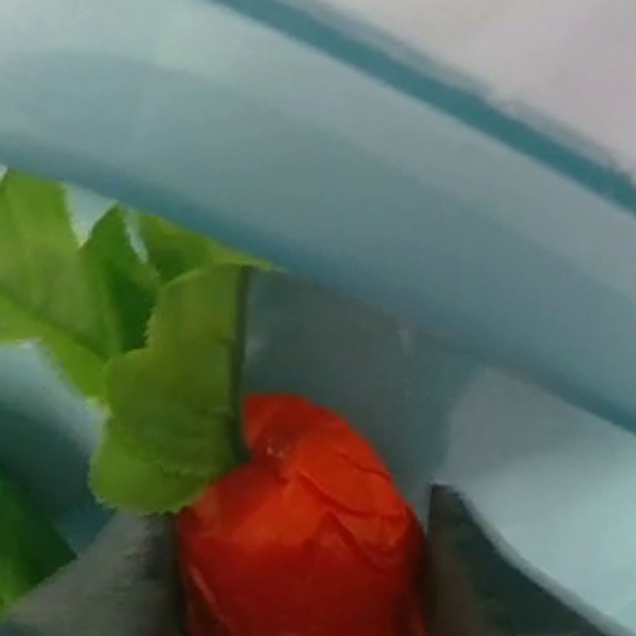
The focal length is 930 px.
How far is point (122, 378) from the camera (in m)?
0.111
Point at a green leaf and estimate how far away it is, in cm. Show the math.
Position in the image: (172, 440)
Edge pixels: (109, 385), (239, 390)
Size in the image = √((239 - 109)² + (390 - 385)²) = 130 px
Real size ≈ 1.6 cm
Depth = focal length × real size / size in the image = 930 × 1.6 / 130 = 11.4 cm
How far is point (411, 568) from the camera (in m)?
0.104
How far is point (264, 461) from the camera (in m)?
0.121
